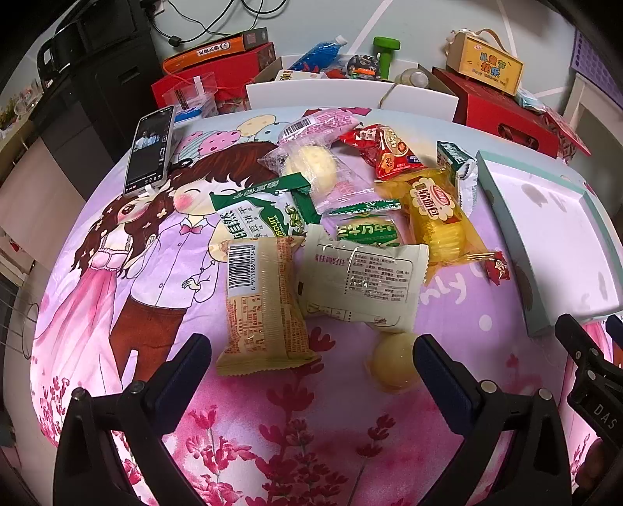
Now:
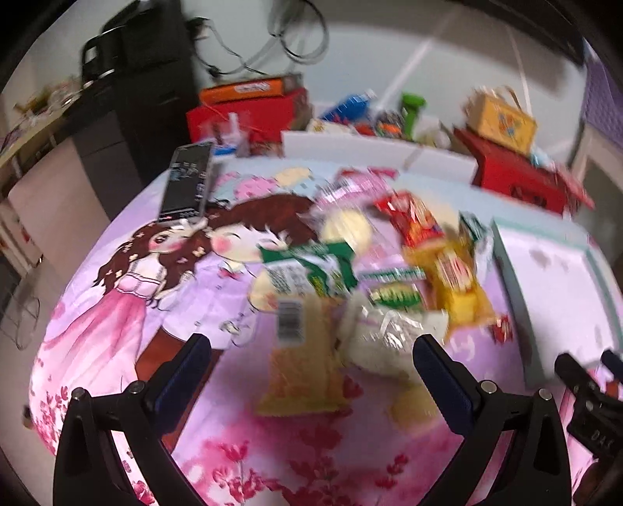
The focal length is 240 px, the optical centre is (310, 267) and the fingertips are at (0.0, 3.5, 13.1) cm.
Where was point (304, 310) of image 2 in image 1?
[257, 253]
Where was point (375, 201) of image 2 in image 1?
[340, 134]
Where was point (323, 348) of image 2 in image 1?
[280, 294]
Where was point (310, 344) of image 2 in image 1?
[265, 291]
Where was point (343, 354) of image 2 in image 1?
[307, 299]
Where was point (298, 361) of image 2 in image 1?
[253, 311]
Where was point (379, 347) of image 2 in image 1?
[347, 289]
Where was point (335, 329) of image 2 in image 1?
[296, 272]
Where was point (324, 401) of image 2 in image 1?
[286, 355]
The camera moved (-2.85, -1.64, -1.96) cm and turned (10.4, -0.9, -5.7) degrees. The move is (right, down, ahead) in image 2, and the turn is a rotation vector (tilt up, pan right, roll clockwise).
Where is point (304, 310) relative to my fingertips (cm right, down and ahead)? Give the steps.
In image 1: (257, 253)
Lens distortion: small
Without the rotation = (257, 253) rotated by (-10.4, 0.9, 5.7) degrees = (260, 292)
Disparity in x = 260 - 304 = -44 px
Pixels from centre = 260 - 310 = -50 px
Depth = (focal length × move right - pixels from centre × move ahead) / disparity = (240 × (-2.85) - (-50) × (-1.96)) / (-44) = (-684 - 98) / (-44) = -782 / (-44) = 17.8 cm
Right of the camera = (x - centre x) × depth / focal length = (304 - 310) × 17.8 / 240 = -0.4 cm
Down from the camera = (y - centre y) × depth / focal length = (310 - 267) × 17.8 / 240 = 3.2 cm
From the fingertips = (right, down, depth) - fingertips = (-0.4, 3.2, 17.8) - (0.0, 3.5, 13.1) = (-0.4, -0.3, 4.7) cm
Would the fingertips close on that exact spot? no
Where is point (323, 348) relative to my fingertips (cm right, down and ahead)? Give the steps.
In image 1: (280, 294)
Lens distortion: small
Without the rotation = (280, 294) rotated by (-10.4, 0.9, 5.7) degrees = (278, 336)
Disparity in x = 278 - 323 = -45 px
Pixels from centre = 278 - 310 = -32 px
Depth = (focal length × move right - pixels from centre × move ahead) / disparity = (240 × (-2.85) - (-32) × (-1.96)) / (-45) = (-684 - 62.72) / (-45) = -746.72 / (-45) = 16.6 cm
Right of the camera ≈ 0.9 cm
Down from the camera ≈ 5.8 cm
From the fingertips = (right, down, depth) - fingertips = (0.9, 5.8, 16.6) - (0.0, 3.5, 13.1) = (0.9, 2.3, 3.5) cm
Would the fingertips close on that exact spot? no
